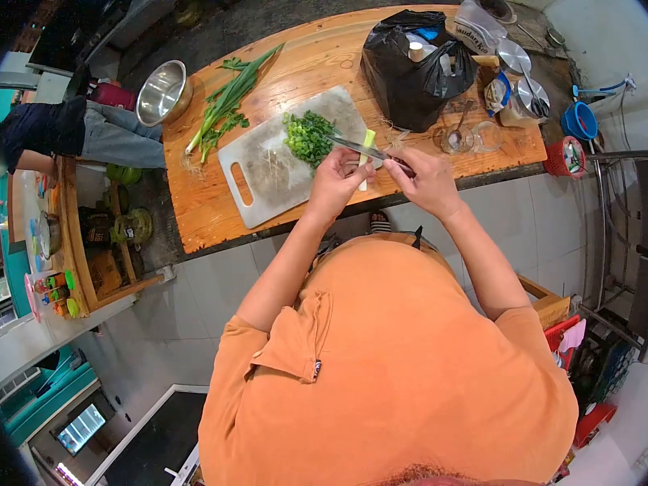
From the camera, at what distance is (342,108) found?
0.572m

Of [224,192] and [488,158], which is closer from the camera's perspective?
[488,158]

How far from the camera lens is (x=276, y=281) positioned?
0.369 m

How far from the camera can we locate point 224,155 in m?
0.635

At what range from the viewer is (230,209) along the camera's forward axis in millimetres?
662

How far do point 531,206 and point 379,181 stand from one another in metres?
1.280

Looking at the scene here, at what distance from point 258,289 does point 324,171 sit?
0.693 ft

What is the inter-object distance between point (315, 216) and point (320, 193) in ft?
0.119

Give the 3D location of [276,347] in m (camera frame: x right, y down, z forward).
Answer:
(-0.049, 0.105, 0.233)

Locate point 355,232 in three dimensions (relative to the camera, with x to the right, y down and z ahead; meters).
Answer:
(0.160, -0.055, 1.259)

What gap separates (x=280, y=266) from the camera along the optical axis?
37.0 centimetres

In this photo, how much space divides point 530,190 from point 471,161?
3.479 feet

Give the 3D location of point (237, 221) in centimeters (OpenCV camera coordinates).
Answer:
(-24.2, -5.8, 66.2)

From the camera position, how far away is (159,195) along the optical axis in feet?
5.131

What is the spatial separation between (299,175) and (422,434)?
0.590 m

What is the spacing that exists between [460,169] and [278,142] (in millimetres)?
485

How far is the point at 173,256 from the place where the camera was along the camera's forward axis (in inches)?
65.33

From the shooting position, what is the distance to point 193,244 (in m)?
0.708

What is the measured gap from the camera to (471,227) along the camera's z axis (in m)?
0.348

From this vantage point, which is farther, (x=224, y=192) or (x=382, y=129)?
(x=224, y=192)
